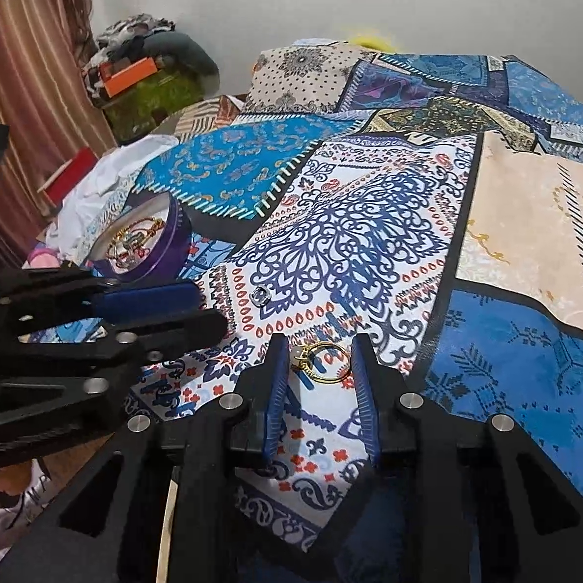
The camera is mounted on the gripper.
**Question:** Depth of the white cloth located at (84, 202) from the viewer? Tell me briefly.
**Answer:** Depth: 63.3 centimeters.

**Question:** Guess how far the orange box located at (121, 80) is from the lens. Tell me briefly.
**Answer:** Maybe 104.4 centimeters.

